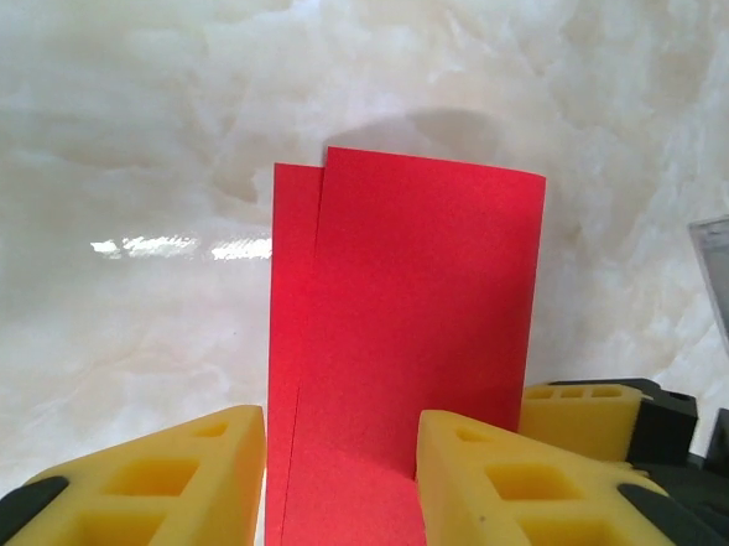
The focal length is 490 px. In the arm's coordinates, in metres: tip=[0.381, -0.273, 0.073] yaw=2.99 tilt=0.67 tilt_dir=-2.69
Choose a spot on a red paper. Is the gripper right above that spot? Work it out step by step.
Red paper: at (423, 282)
Going straight down, the gripper lands at: (235, 354)
Offset right in the picture ≈ 0.053 m
Offset up in the picture ≈ 0.020 m
Picture right, in the arm's axes = (cos(yaw), sin(yaw)) = (cos(2.99), sin(2.99)) = (-0.989, 0.151)
Picture up, in the arm's axes = (-sin(yaw), cos(yaw)) = (-0.151, -0.989)
Move = offset right · picture right + offset up · picture up = 0.053 · (-0.989, 0.151) + 0.020 · (-0.151, -0.989) = (-0.055, -0.012) m
New position = tip + move = (0.381, -0.273) + (-0.055, -0.012) = (0.326, -0.285) m
Length of the move = √((-0.055)² + (-0.012)²) = 0.056 m
Lined up (within 0.02 m)? 0.056 ≥ 0.02, so no
